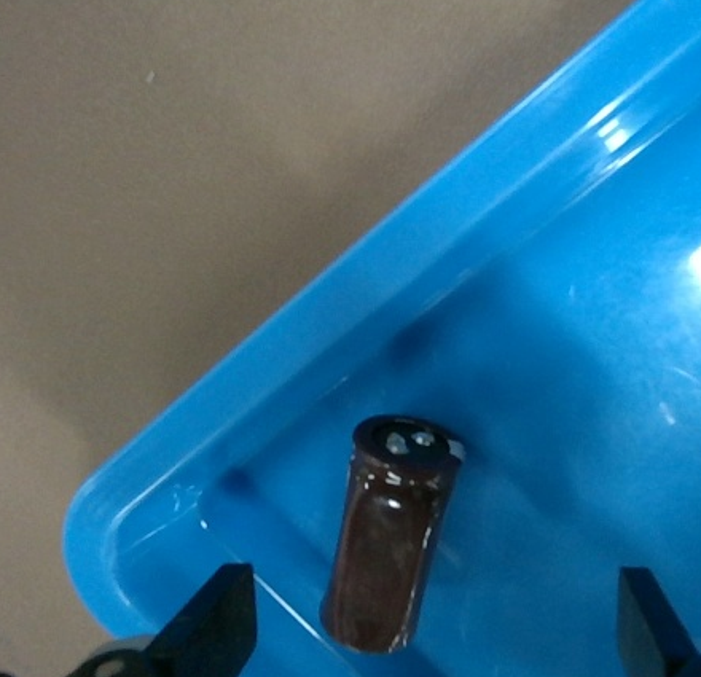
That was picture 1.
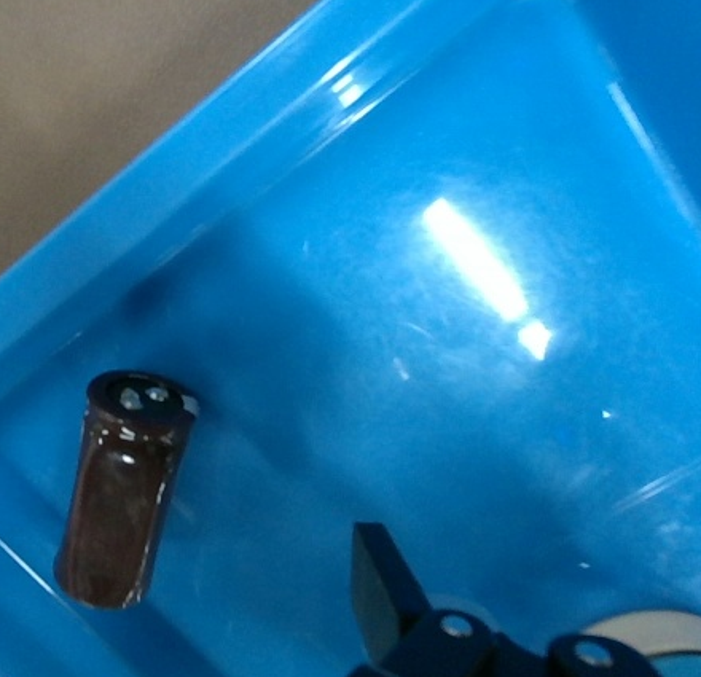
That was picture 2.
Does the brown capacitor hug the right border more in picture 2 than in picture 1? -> No.
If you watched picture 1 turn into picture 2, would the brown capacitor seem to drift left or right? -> Left.
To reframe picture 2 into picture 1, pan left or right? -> Left.
